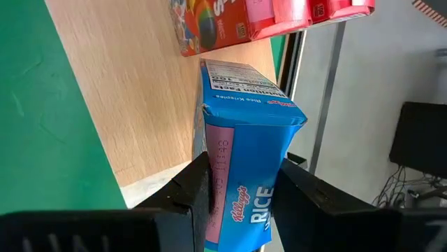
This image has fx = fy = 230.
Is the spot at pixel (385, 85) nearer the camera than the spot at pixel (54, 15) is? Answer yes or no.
no

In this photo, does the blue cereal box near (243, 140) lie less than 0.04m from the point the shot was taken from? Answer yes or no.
no

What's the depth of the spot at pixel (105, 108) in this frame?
0.199m

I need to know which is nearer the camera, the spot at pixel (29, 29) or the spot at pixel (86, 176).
the spot at pixel (29, 29)

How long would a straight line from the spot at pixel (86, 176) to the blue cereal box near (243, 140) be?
0.332m

